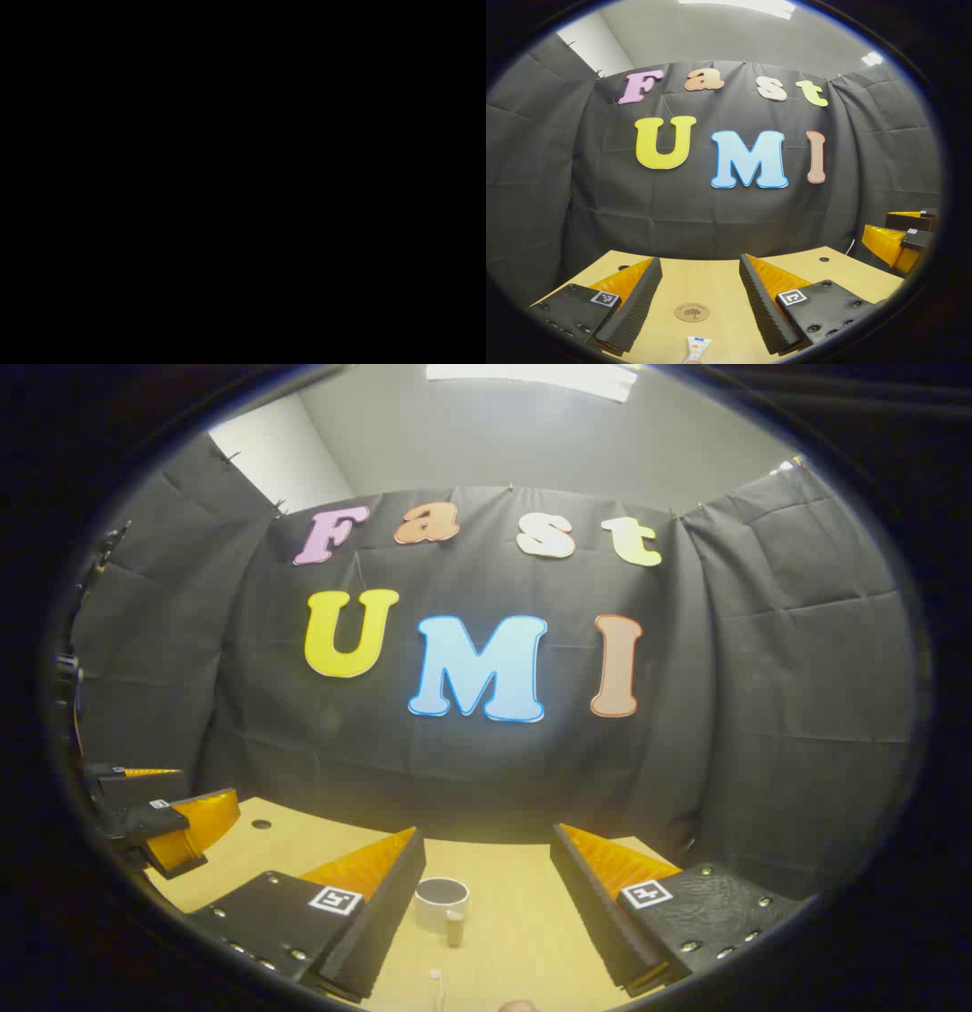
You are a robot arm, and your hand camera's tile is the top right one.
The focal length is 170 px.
[request] Camera-to-wooden desktop seen at (705, 273) range?
A. 235.3 cm
B. 115.4 cm
C. 56.6 cm
[reply] C. 56.6 cm
[request] is the camera less than 39 cm away from pixel (685, 132)
A. No
B. Yes
[reply] A. No
[request] Work out how far pixel (758, 148) is from the camera's viewpoint.
A. 47.7 cm
B. 91.4 cm
C. 24.9 cm
D. 175.0 cm
[reply] B. 91.4 cm
[request] How far away from the viewer does pixel (798, 265) sit?
A. 11.8 cm
B. 63.7 cm
C. 36.3 cm
D. 20.7 cm
[reply] B. 63.7 cm
[request] Find the distance between pixel (634, 152) and the camera.
A. 38.8 cm
B. 81.7 cm
C. 8.8 cm
D. 18.5 cm
[reply] B. 81.7 cm
[request] Less than 170 cm between the lens and pixel (657, 132)?
A. Yes
B. No
[reply] A. Yes
